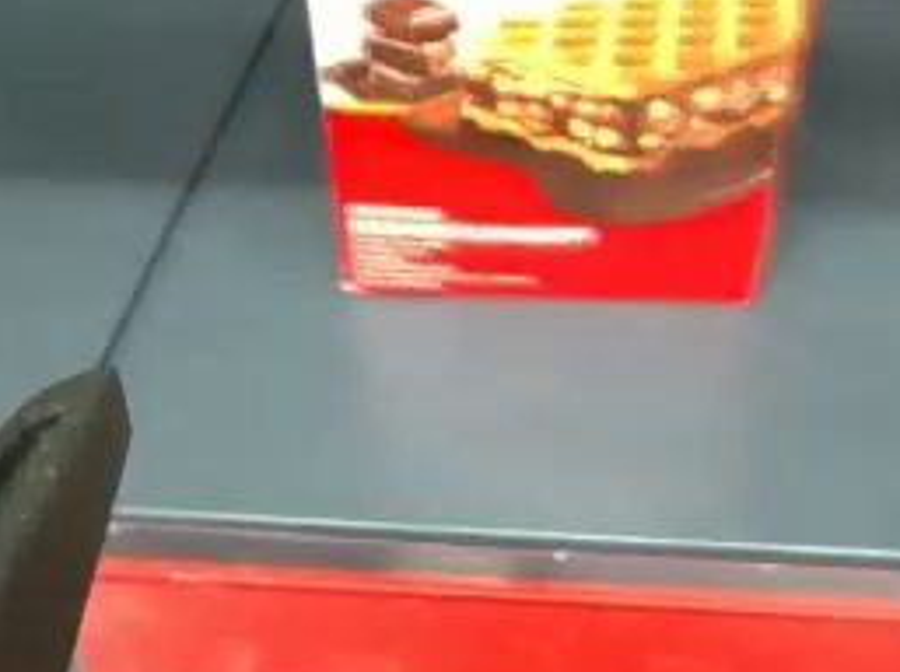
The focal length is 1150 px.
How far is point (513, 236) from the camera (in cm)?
25.1
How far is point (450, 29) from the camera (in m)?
0.216
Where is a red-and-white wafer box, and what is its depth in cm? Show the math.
Location: (562, 43)
Edges: (316, 59), (803, 59)
Apparent span = 803 - 316 = 487 px
Real span ≈ 9.3 cm
Depth = focal length × real span / apparent span = 1150 × 9.3 / 487 = 22.0 cm
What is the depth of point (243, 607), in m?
0.221
